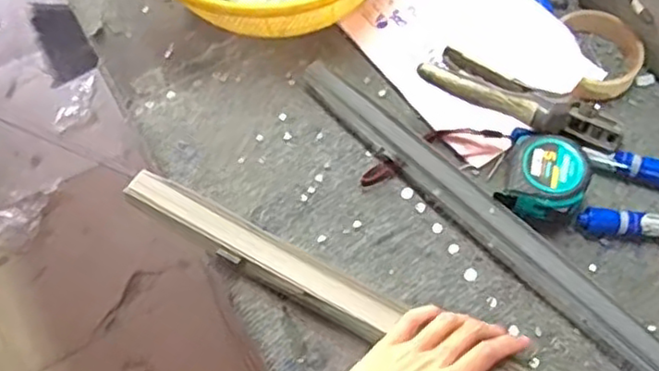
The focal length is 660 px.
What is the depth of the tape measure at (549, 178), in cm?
52.5
